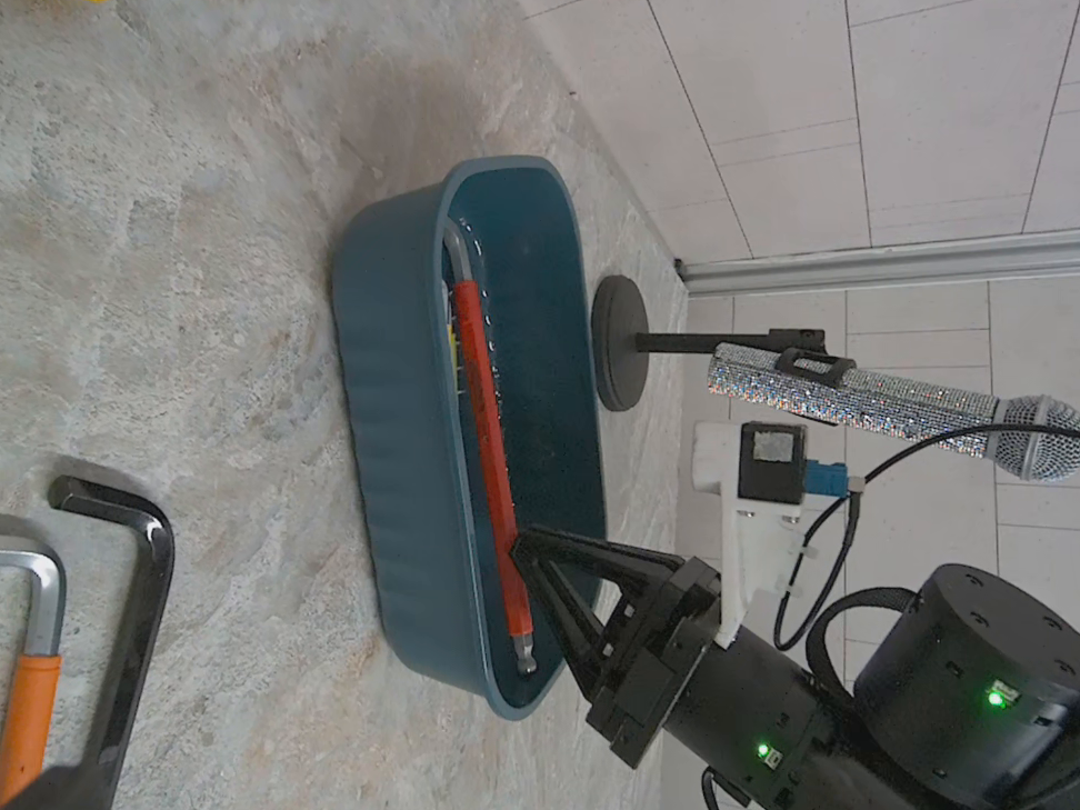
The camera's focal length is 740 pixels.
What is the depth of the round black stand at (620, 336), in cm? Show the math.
Actual size: about 10.8 cm
Endpoints: (620, 275), (620, 411)
Size in pixels = 411 - 275 = 136 px
Distance from the camera = focal length * actual size / size in pixels = 740 * 10.8 / 136 = 58.8 cm
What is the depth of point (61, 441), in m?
0.228
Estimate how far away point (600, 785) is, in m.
0.615
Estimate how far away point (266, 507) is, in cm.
29.9
